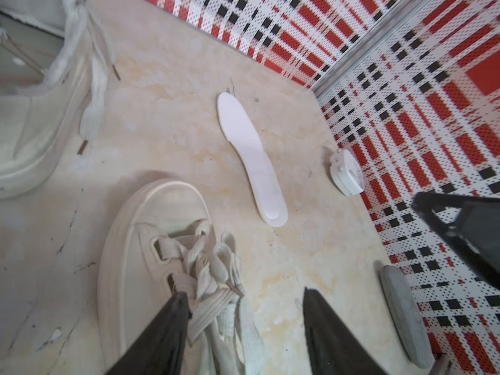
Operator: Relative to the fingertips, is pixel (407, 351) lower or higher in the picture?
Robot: lower
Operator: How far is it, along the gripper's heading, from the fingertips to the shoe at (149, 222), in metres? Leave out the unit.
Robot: 0.089
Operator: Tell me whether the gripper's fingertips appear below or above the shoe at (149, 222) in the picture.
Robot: below
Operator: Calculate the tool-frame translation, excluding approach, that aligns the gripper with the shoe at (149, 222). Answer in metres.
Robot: left by 0.082 / down by 0.027
